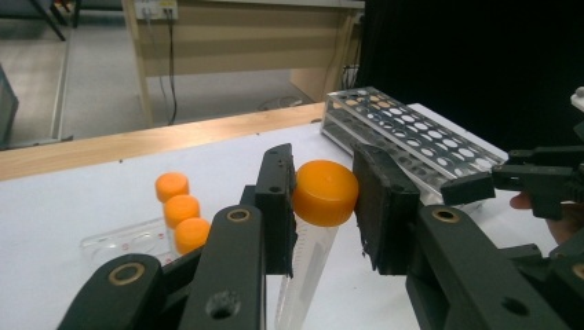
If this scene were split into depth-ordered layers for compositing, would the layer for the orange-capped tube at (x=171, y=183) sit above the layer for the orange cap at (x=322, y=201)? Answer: No
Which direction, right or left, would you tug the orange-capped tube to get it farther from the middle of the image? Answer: Left
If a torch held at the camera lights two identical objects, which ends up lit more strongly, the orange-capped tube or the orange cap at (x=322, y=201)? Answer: The orange cap
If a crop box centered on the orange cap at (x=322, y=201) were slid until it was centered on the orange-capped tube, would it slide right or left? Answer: Left
